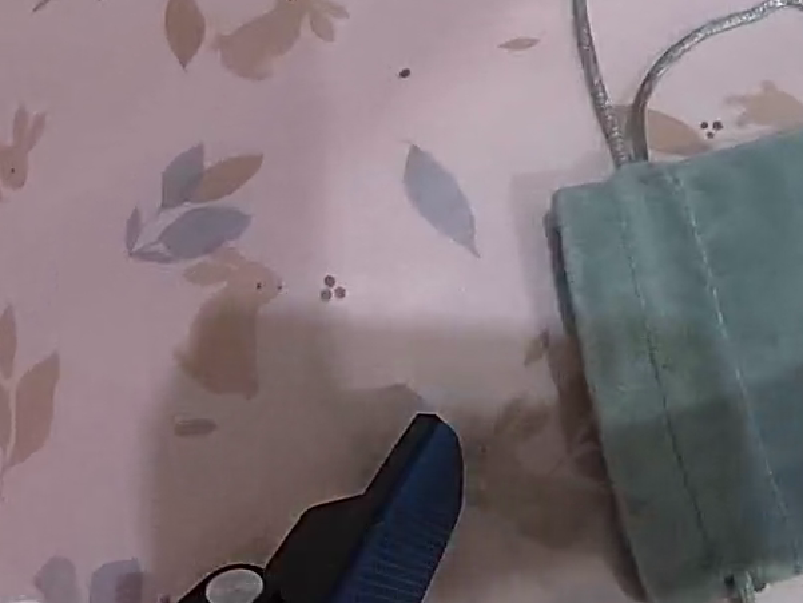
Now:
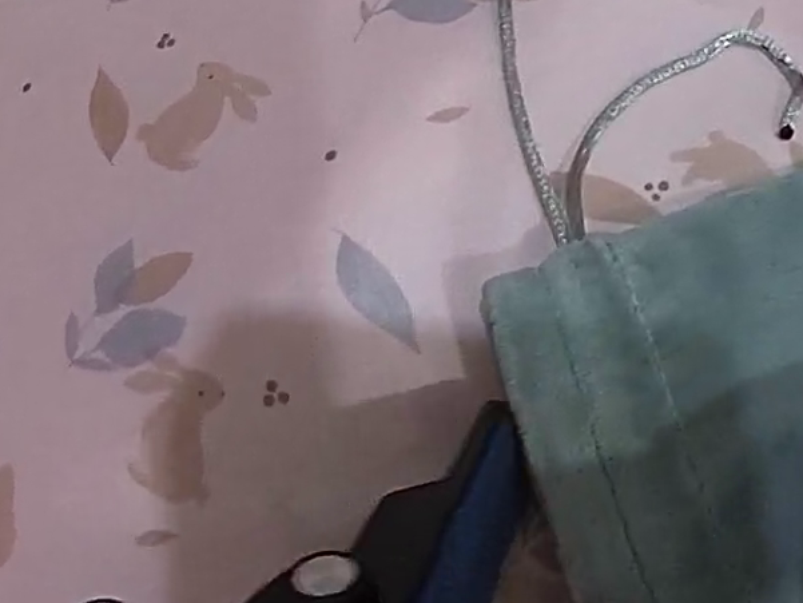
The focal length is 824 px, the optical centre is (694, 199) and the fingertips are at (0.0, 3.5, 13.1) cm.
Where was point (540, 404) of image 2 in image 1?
[601, 309]
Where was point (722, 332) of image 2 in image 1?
[767, 260]
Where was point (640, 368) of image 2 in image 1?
[695, 284]
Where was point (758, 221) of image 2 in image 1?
out of view
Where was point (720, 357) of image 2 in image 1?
[765, 284]
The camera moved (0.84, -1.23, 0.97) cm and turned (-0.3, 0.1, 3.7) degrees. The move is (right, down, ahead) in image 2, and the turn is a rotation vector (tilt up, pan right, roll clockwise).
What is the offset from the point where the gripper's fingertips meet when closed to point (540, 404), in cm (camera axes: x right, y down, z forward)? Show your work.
Same point in image 1: (601, 309)
Lens distortion: small
Corrected for the turn = (601, 309) rotated by (0.3, -0.1, -3.7) degrees = (607, 310)
Disparity in y = 310 - 404 = -94 px
Pixels from centre = 310 - 199 = 111 px
Depth = (focal length * move down - pixels from centre * move ahead) / disparity = (824 * (-1.23) - 111 * 0.97) / (-94) = (-1013.52 - 107.67) / (-94) = -1121.19 / (-94) = 11.9 cm
Right of the camera ~ -2.3 cm
Down from the camera ~ 3.1 cm
Offset = (right, down, depth) - fingertips = (-2.3, 3.1, 11.9) - (0.0, 3.5, 13.1) = (-2.3, -0.4, -1.2) cm
Between the fingers? maybe
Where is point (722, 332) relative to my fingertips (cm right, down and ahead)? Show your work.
Same point in image 1: (767, 260)
Lens distortion: small
Corrected for the turn = (767, 260) rotated by (0.3, -0.1, -3.7) degrees = (769, 251)
Disparity in y = 251 - 332 = -81 px
Pixels from centre = 251 - 199 = 52 px
Depth = (focal length * move down - pixels from centre * move ahead) / disparity = (824 * (-1.23) - 52 * 0.97) / (-81) = (-1013.52 - 50.44) / (-81) = -1063.96 / (-81) = 13.1 cm
Right of the camera = (x - centre x) * depth / focal length = (722 - 694) * 13.1 / 824 = 0.4 cm
Down from the camera = (y - centre y) * depth / focal length = (332 - 199) * 13.1 / 824 = 2.1 cm
Offset = (right, down, depth) - fingertips = (0.4, 2.1, 13.1) - (0.0, 3.5, 13.1) = (0.4, -1.4, 0.0) cm
Between the fingers? maybe
